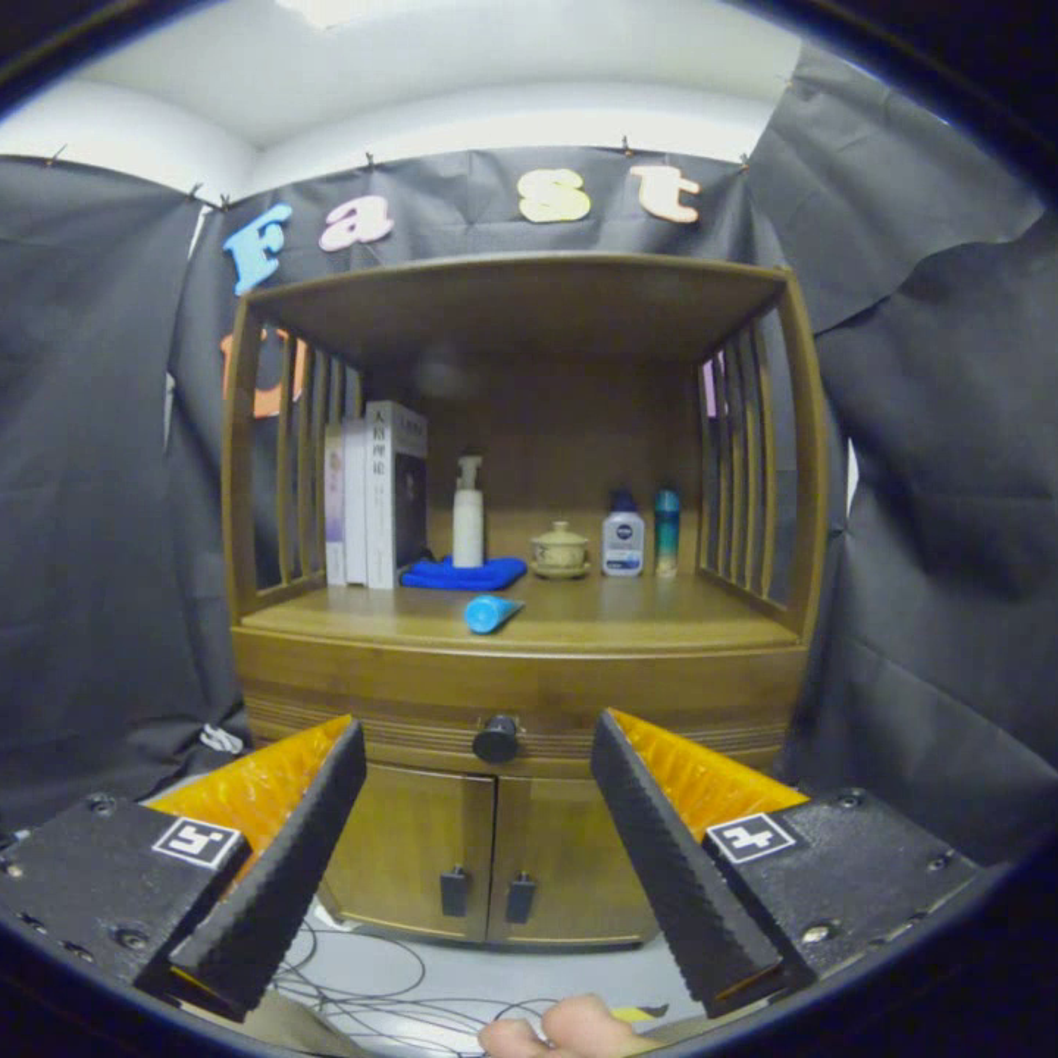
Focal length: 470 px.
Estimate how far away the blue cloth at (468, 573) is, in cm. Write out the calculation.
Physical size ≈ 15.4 cm
Opposite edges: (406, 572), (522, 575)
Size in the image = √((522 - 406)² + (575 - 572)²) = 116 px
Depth = focal length × physical size / size in the image = 470 × 15.4 / 116 = 62.4 cm
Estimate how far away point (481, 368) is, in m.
0.700
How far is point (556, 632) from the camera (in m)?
0.410
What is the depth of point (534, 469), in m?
0.706
